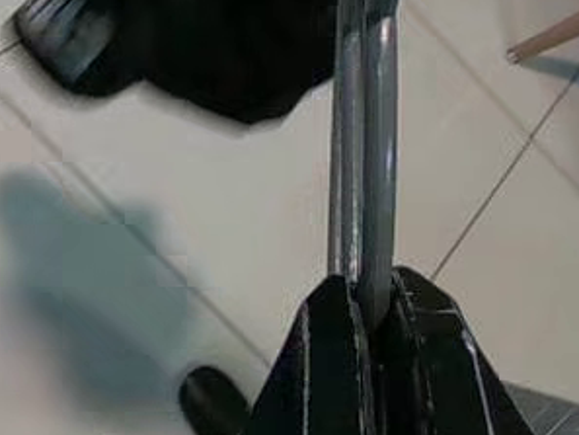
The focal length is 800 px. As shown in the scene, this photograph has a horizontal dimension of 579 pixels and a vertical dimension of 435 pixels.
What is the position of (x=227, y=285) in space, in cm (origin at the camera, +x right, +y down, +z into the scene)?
(-7.4, 8.0, 93.5)

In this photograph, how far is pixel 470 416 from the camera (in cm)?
7.7

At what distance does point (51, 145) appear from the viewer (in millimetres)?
885

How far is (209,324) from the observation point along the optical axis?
2.985ft

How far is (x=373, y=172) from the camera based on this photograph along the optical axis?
9.6 cm

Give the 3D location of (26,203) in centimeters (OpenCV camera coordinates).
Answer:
(-28.4, -1.5, 85.7)

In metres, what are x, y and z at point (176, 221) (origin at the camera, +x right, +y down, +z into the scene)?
(-0.134, 0.004, 0.930)

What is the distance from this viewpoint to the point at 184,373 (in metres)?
0.882

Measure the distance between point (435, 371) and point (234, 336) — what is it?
0.853 metres

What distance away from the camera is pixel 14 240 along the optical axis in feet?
2.758

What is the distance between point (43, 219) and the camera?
2.820 feet

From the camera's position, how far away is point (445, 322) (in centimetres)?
8.7

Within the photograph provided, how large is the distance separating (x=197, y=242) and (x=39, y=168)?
19.6cm

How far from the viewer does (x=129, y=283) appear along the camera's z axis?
2.899 feet
